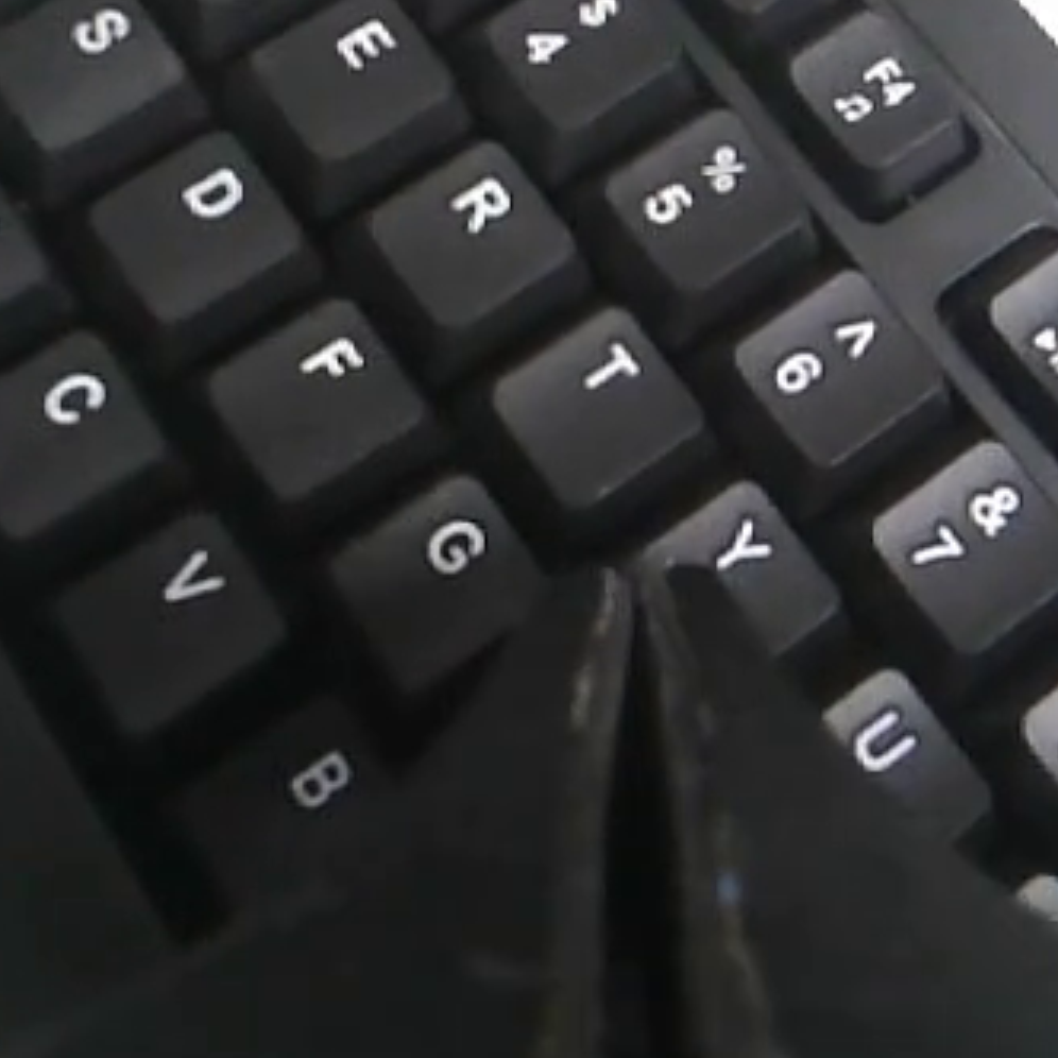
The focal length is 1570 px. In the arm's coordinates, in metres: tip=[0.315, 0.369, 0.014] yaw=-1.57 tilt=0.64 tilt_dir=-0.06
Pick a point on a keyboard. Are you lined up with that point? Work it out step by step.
Keyboard: at (285, 141)
Where the gripper would land if lowered vertically: (626, 766)
Gap right in the picture: about -0.031 m
Gap up in the picture: about 0.054 m
Picture right, in the arm's axes = (cos(yaw), sin(yaw)) = (cos(-1.57), sin(-1.57)) = (0.001, -1.000)
Picture up, in the arm's axes = (-sin(yaw), cos(yaw)) = (1.000, 0.001)
Move = gap right * picture right + gap up * picture up = -0.031 * (0.001, -1.000) + 0.054 * (1.000, 0.001) = (0.054, 0.031) m
Goal = tip + move = (0.315, 0.369) + (0.054, 0.031) = (0.369, 0.400) m
Distance to move = sqrt(0.054^2 + 0.031^2) = 0.062 m
Lined up (within 0.02 m)? 0.062 >= 0.02, so no
